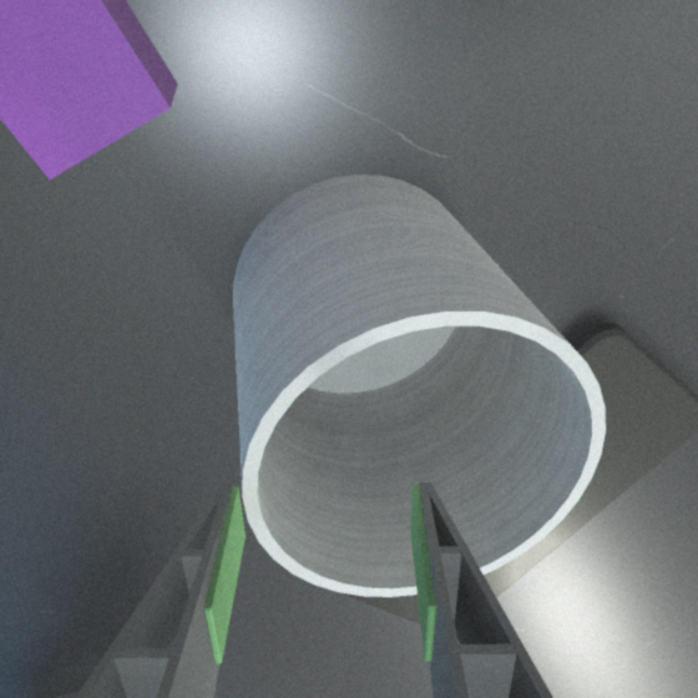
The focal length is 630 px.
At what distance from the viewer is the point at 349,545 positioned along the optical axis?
0.519 feet

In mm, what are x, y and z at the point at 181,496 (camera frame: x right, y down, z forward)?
(-63, 55, 235)

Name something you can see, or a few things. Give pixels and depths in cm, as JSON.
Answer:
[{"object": "mug", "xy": [400, 392], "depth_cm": 21.5}, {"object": "cube", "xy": [76, 77], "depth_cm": 13.0}]

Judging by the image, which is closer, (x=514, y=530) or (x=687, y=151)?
(x=514, y=530)

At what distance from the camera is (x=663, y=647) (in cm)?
35.8

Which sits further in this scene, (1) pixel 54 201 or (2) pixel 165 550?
(2) pixel 165 550

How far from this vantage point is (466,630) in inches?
4.18

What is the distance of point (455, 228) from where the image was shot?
160mm

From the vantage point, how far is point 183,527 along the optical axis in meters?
0.244

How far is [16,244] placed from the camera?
0.176m

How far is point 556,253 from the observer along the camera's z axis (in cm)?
20.9

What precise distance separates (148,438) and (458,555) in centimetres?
14.4

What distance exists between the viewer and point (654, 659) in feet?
1.192

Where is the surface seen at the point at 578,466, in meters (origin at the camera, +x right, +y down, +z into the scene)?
(0.052, 0.027, 0.142)

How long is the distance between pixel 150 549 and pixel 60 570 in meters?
0.035

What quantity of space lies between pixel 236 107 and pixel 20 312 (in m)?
0.088

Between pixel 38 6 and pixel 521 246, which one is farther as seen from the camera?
pixel 521 246

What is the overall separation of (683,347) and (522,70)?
12.8cm
